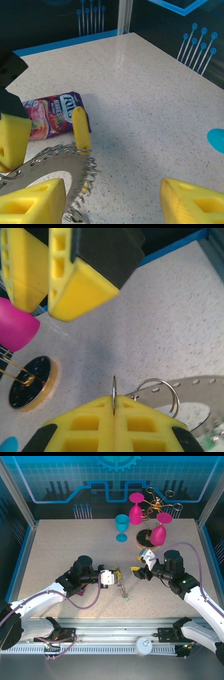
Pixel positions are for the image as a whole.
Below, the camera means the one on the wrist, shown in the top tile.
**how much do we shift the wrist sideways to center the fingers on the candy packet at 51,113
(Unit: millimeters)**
Close to 133 millimeters left.

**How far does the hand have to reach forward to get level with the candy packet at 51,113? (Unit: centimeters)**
Roughly 31.4 centimeters ahead of the tips.

